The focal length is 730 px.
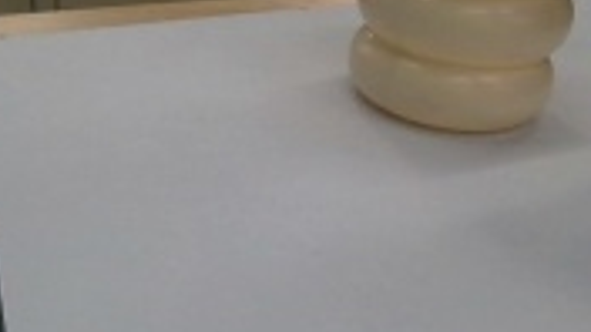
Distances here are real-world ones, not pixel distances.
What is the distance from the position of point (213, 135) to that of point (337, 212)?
0.078 metres

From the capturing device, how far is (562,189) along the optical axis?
0.315m

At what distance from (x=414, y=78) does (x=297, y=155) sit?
0.231ft

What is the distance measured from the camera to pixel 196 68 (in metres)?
0.398

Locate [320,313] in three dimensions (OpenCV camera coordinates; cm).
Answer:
(0.8, 4.6, 22.6)

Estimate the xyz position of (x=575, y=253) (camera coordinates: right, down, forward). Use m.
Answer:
(0.104, 0.033, 0.271)

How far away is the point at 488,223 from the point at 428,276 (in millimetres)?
49

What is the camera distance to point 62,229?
25.2cm

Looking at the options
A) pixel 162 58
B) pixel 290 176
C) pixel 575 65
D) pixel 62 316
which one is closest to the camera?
pixel 62 316

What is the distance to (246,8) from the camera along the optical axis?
55.3cm

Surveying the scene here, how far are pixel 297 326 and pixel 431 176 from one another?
0.120 metres

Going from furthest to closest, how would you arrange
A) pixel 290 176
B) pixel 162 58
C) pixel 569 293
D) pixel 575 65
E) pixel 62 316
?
pixel 575 65, pixel 162 58, pixel 290 176, pixel 569 293, pixel 62 316

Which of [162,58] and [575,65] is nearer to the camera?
[162,58]

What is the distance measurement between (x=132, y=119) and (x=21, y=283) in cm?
12.8

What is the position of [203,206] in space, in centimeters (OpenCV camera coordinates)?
(-3.5, 1.6, 27.4)

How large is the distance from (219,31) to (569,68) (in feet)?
0.715

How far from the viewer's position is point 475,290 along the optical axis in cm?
24.5

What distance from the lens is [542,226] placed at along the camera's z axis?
0.287m

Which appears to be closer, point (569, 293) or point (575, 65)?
point (569, 293)

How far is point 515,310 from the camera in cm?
23.7

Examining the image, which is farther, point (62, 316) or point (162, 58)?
point (162, 58)

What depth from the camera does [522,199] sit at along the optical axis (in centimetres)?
30.4

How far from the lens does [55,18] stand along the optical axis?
0.504 m
